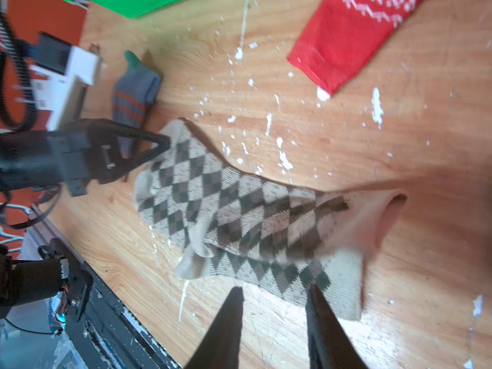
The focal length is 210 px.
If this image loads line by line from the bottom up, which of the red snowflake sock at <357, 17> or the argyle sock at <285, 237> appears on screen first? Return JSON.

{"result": "the argyle sock"}

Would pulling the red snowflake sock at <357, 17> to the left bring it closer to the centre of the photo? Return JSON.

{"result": "yes"}

